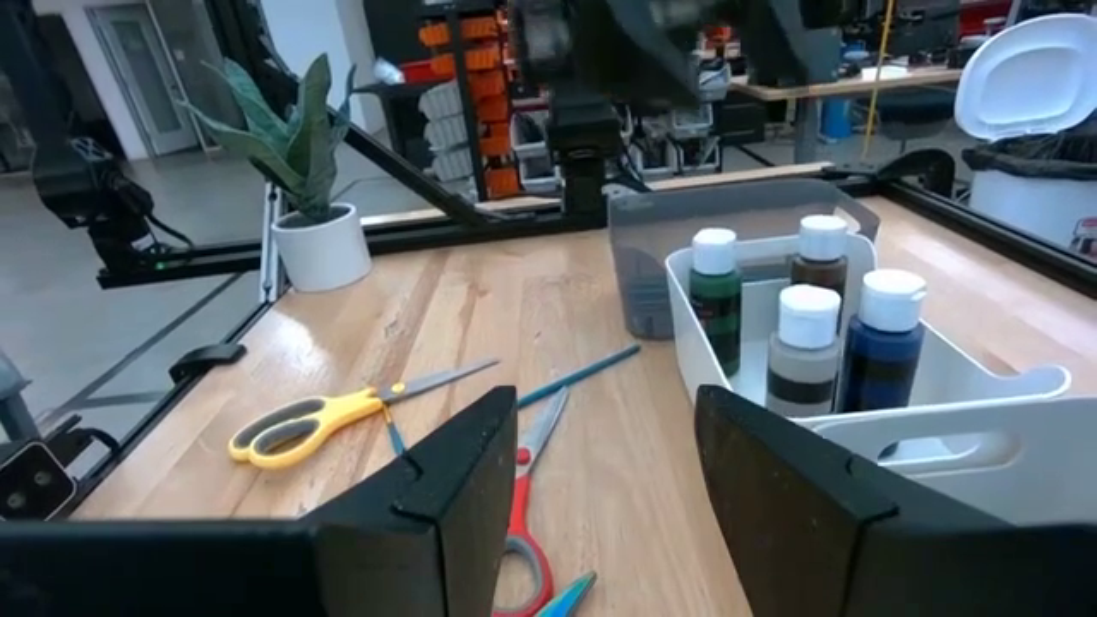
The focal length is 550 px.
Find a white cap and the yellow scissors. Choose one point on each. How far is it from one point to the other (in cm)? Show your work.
White cap: at (893, 292), depth ≈ 26.4 cm
Yellow scissors: at (280, 439), depth ≈ 38.1 cm
Difference in the image plane ≈ 36.5 cm
Depth difference = 38.1 − 26.4 = 11.7 cm
Distance = √(difference in the image plane² + depth difference²) = √(36.5² + 11.7²) = 38.3 cm
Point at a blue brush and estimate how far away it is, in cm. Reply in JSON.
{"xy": [545, 391], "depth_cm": 39.4}
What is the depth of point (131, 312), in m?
2.92
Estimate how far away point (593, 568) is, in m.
0.26
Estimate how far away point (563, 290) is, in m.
0.55
